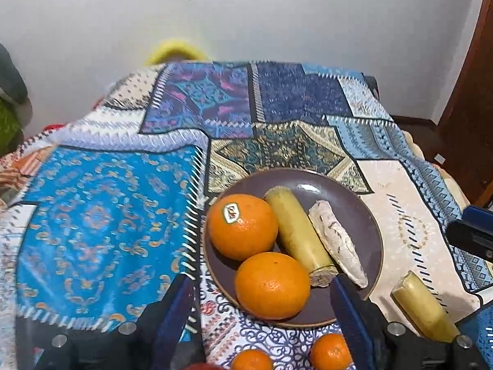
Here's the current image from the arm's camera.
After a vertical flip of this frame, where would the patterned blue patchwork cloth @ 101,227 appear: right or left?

left

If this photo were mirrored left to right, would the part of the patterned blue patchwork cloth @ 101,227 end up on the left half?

no

